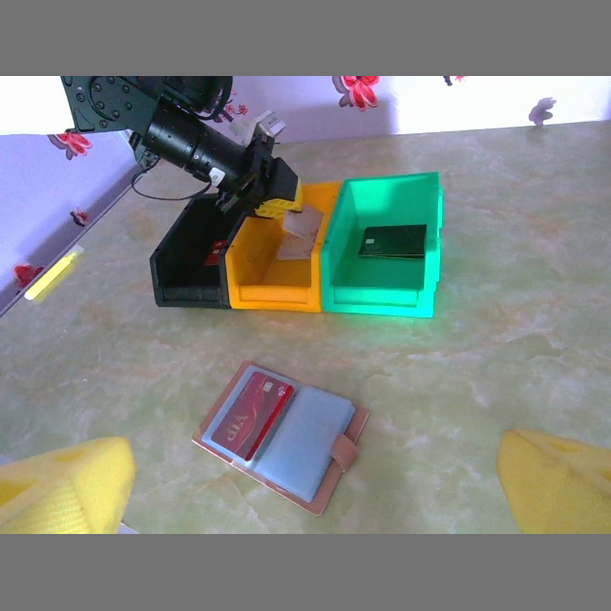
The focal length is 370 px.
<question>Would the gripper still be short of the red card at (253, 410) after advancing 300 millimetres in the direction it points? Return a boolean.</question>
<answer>false</answer>
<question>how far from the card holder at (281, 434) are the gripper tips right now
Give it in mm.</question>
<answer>282</answer>
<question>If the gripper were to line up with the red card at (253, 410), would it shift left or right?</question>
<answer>left</answer>
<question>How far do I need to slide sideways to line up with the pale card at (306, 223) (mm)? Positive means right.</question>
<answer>-5</answer>
